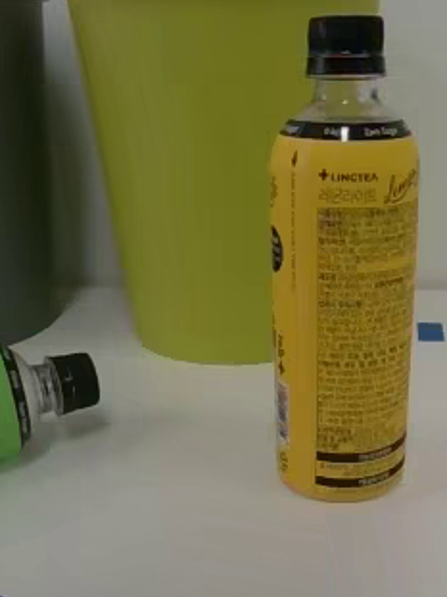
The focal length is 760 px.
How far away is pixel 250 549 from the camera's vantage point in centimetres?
31.4

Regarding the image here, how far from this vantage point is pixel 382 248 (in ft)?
0.99

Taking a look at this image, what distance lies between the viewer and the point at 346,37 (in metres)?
0.29

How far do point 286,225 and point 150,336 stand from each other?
0.785ft

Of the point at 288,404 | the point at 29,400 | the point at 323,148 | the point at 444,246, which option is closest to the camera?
the point at 323,148

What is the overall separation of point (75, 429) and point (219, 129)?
7.45 inches

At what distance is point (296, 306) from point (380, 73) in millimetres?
97

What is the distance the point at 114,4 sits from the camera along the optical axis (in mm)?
438

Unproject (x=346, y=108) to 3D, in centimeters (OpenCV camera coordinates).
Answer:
(4.8, -7.3, 29.8)

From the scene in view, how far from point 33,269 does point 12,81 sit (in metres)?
0.13

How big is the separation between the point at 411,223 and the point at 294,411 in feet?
0.32

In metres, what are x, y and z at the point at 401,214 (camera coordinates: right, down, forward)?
(0.072, -0.034, 0.303)

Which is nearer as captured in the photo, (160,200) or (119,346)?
(160,200)

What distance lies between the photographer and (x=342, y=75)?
11.60 inches

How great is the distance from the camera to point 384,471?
1.118 ft

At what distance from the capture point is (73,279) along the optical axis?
68.9cm

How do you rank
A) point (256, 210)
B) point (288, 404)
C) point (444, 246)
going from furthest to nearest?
1. point (444, 246)
2. point (256, 210)
3. point (288, 404)

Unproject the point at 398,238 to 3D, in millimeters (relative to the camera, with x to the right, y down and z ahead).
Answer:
(71, -24, 305)

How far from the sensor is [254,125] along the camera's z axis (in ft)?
1.47

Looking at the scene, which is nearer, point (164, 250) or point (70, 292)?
point (164, 250)

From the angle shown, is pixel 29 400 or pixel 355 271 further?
pixel 29 400

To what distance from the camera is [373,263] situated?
11.95 inches

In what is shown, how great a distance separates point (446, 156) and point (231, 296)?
0.801 ft
